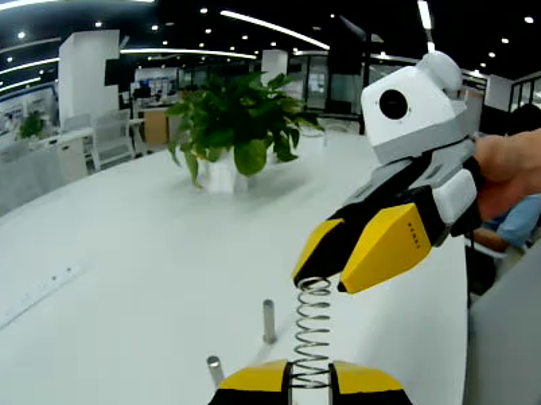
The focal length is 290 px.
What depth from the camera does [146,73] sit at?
207.88 inches

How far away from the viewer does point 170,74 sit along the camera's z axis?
5.653 metres

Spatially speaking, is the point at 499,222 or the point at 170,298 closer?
the point at 170,298

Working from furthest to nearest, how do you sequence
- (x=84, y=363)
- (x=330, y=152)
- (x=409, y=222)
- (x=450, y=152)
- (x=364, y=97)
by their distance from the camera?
(x=330, y=152), (x=84, y=363), (x=364, y=97), (x=450, y=152), (x=409, y=222)

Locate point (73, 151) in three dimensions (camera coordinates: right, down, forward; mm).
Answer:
(-1962, -573, 2311)

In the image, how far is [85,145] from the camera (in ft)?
8.205

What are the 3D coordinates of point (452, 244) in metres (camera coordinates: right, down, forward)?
(0.379, 0.078, 0.504)

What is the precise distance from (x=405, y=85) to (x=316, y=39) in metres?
6.292

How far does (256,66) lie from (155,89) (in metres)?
2.301

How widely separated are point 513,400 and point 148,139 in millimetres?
4978

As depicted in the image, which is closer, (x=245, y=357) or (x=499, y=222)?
(x=245, y=357)

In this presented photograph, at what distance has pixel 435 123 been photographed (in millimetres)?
164

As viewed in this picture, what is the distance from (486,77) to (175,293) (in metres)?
6.817

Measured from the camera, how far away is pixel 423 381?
0.751 feet

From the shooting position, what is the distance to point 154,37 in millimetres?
4990

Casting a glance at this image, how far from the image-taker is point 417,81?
16.7cm

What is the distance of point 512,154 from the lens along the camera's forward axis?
6.46 inches

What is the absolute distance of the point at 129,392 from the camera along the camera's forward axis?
22.2cm

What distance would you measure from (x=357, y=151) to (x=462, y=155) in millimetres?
1180

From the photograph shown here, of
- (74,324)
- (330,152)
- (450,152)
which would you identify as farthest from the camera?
(330,152)

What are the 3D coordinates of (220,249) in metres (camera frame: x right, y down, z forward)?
(-0.088, 0.079, 0.484)

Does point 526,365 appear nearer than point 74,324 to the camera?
Yes

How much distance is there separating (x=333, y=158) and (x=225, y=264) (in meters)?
0.806
